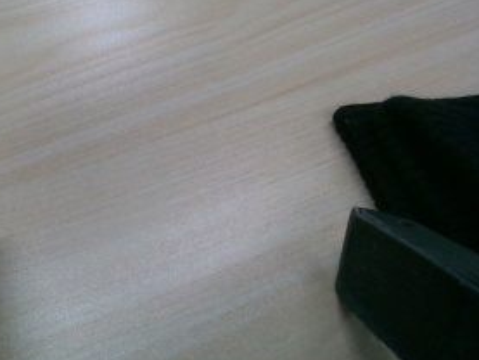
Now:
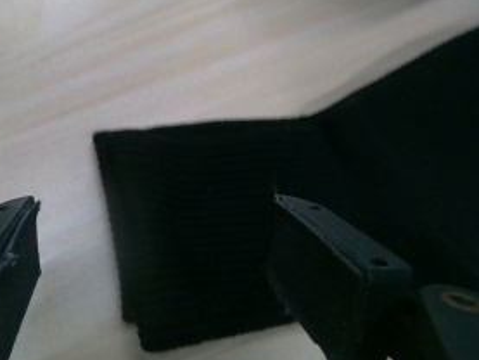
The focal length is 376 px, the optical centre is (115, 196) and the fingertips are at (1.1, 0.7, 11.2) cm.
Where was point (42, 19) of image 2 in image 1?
out of view
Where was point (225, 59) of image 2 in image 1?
[473, 33]
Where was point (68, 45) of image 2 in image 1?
[276, 22]
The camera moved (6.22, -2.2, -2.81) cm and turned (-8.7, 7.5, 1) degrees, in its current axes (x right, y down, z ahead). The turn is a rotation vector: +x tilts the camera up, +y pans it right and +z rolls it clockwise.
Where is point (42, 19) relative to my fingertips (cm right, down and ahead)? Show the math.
In image 1: out of view, so can't triangulate
Depth by eye ≈ 16.8 cm
Right of the camera = (x − centre x) × depth / focal length = (42 − 115) × 16.8 / 376 = -3.3 cm
Down from the camera = (y − centre y) × depth / focal length = (19 − 196) × 16.8 / 376 = -7.9 cm
Offset = (right, down, depth) − fingertips = (-3.3, -7.9, 16.8) − (1.1, 0.7, 11.2) = (-4.4, -8.6, 5.6) cm
Would the fingertips close on that exact spot? no
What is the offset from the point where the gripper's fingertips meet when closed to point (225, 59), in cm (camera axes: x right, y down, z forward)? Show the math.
In image 1: (473, 33)
Lens distortion: small
Corrected for the turn = (473, 33) rotated by (8.7, -7.5, -1) degrees = (409, -23)
Shift in x = 409 − 225 = 184 px
Pixels from centre = 409 − 115 = 294 px
Depth = (focal length × move right − pixels from centre × move ahead) / shift = (376 × 6.22 − 294 × (-2.81)) / 184 = (2338.72 − (-826.14)) / 184 = 3164.86 / 184 = 17.2 cm
Right of the camera = (x − centre x) × depth / focal length = (225 − 115) × 17.2 / 376 = 5.0 cm
Down from the camera = (y − centre y) × depth / focal length = (59 − 196) × 17.2 / 376 = -6.3 cm
Offset = (right, down, depth) − fingertips = (5.0, -6.3, 17.2) − (1.1, 0.7, 11.2) = (3.9, -7.0, 6.0) cm
Would the fingertips close on that exact spot? no
